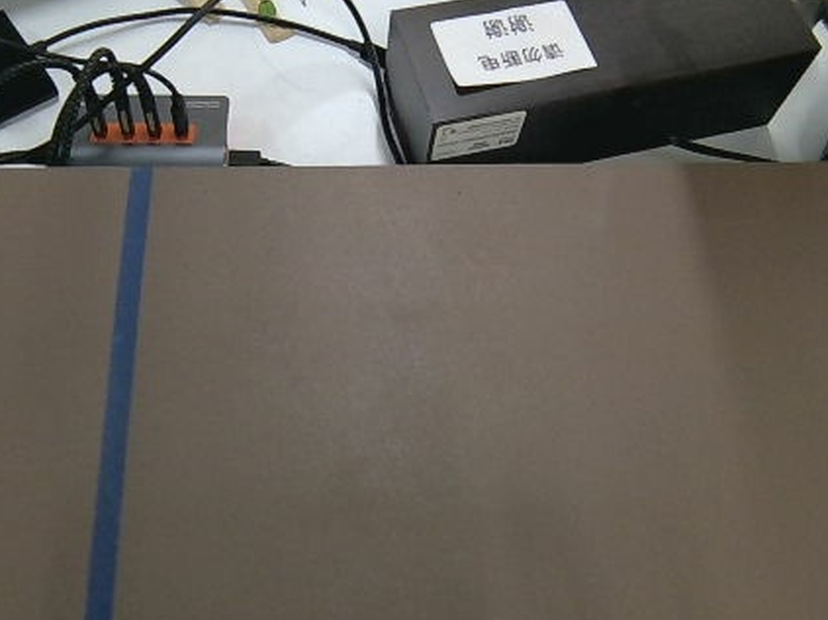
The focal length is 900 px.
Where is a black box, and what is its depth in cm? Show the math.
Pixel: (703, 44)
Edge pixels: (394, 102), (809, 30)
Size in pixels = √((809 - 394)² + (102 - 30)²) = 421 px
Physical size ≈ 23.4 cm
Depth = focal length · physical size / size in pixels = 900 · 23.4 / 421 = 50.0 cm
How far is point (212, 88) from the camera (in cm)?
55.5
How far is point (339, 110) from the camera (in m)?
0.551
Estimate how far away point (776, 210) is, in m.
0.409
